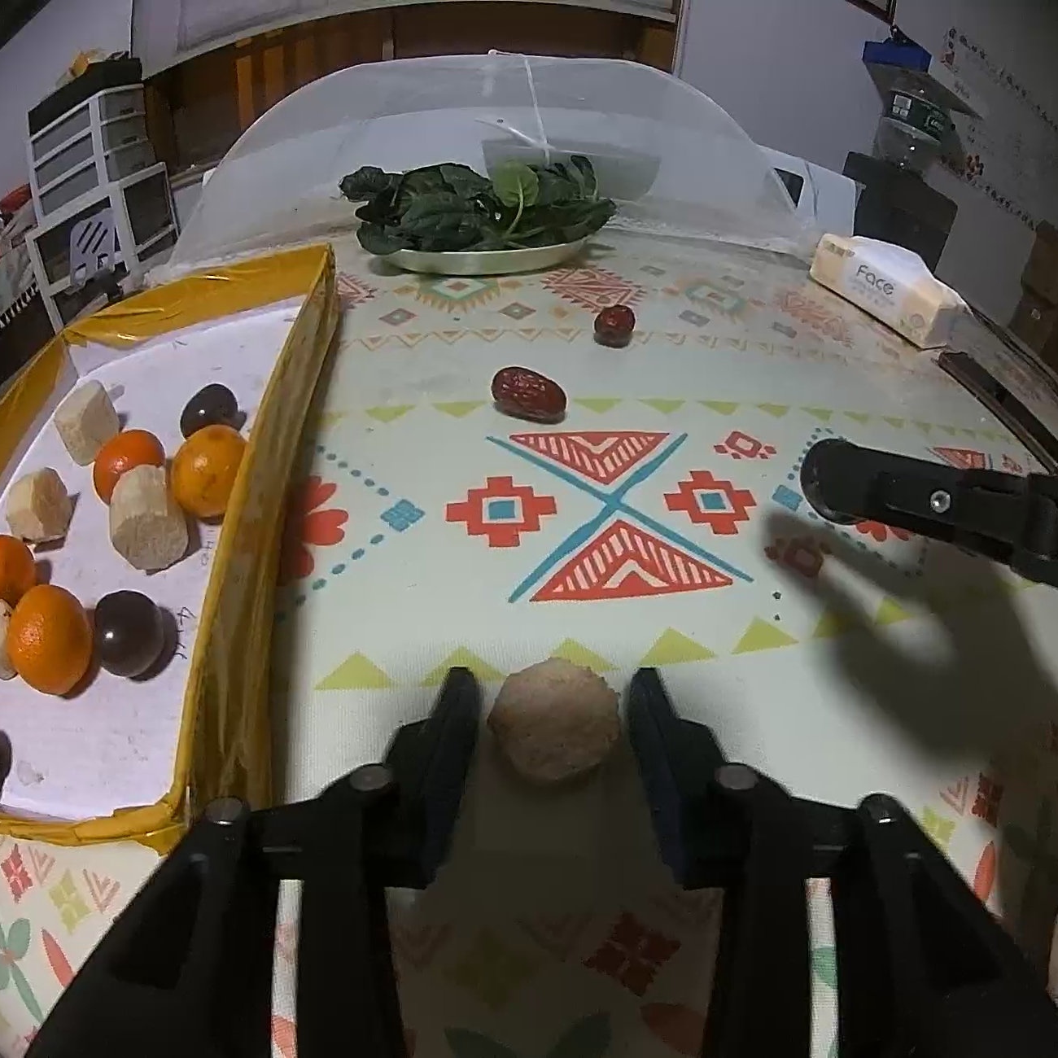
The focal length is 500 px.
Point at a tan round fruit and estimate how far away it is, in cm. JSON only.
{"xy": [555, 723], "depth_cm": 10.5}
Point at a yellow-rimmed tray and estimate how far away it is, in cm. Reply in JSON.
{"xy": [290, 424], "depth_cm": 16.1}
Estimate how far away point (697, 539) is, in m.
0.171
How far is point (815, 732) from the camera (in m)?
0.128
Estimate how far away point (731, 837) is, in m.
0.065
